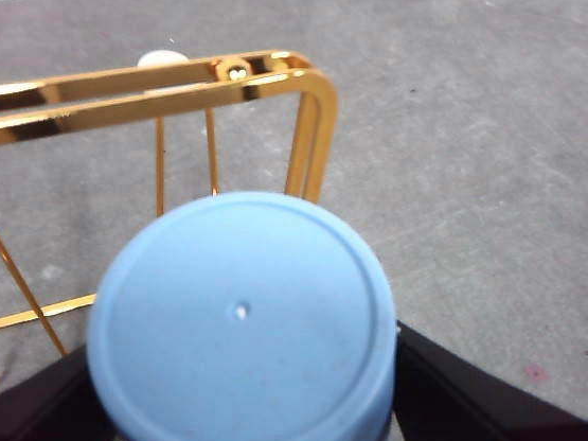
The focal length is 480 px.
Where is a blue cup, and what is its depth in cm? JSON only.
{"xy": [241, 344], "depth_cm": 8.5}
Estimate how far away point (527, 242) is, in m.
0.326
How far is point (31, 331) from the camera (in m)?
0.265
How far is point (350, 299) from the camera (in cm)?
8.9
